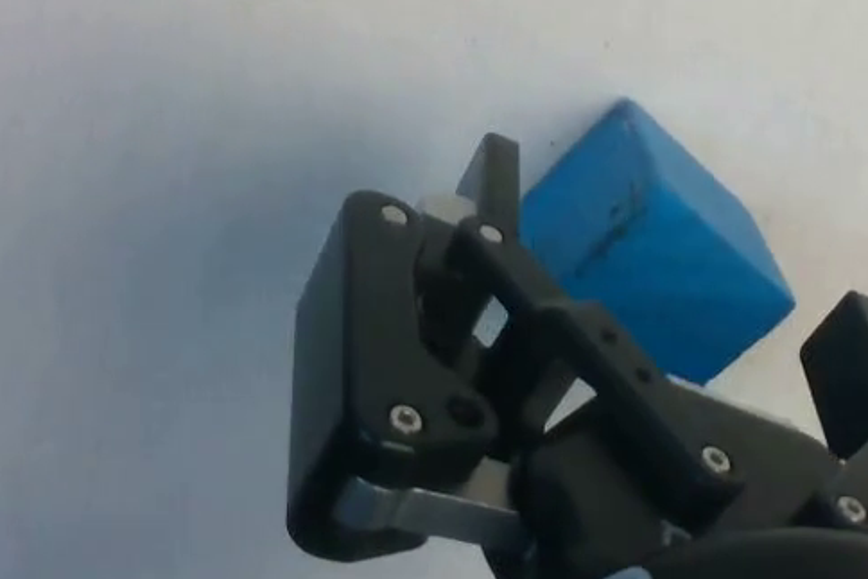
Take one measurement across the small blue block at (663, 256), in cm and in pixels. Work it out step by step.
Physical size: about 6.9 cm
Endpoints: (564, 156), (750, 343)
Size in pixels = sqrt((750 - 564)^2 + (343 - 156)^2) = 264 px
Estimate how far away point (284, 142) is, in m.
0.281
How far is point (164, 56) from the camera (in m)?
0.267
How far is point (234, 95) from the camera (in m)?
0.273
